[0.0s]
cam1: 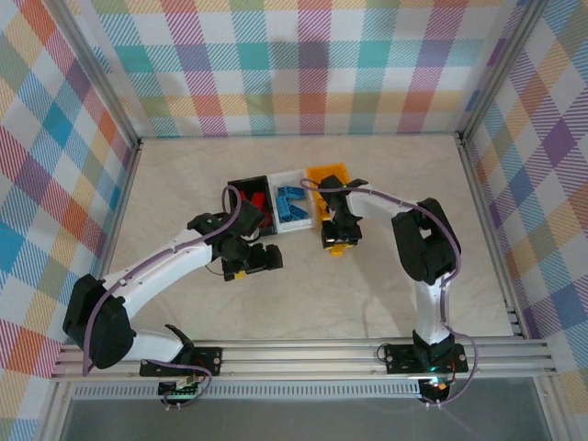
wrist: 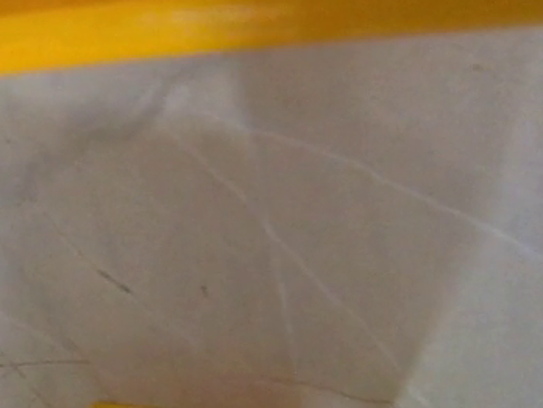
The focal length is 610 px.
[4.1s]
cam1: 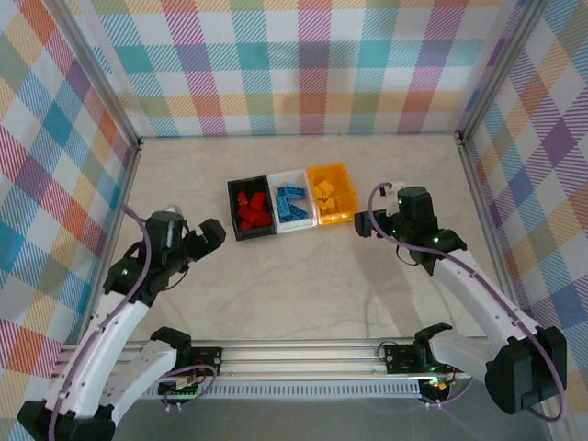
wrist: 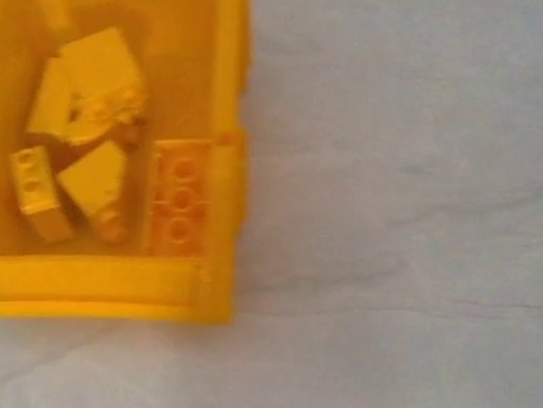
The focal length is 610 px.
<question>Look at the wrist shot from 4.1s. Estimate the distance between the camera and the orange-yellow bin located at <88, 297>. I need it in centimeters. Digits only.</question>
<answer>24.9</answer>
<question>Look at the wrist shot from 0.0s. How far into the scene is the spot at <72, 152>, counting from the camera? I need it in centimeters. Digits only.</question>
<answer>7.0</answer>
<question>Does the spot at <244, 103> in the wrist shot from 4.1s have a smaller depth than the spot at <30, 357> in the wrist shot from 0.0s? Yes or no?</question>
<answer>No.</answer>
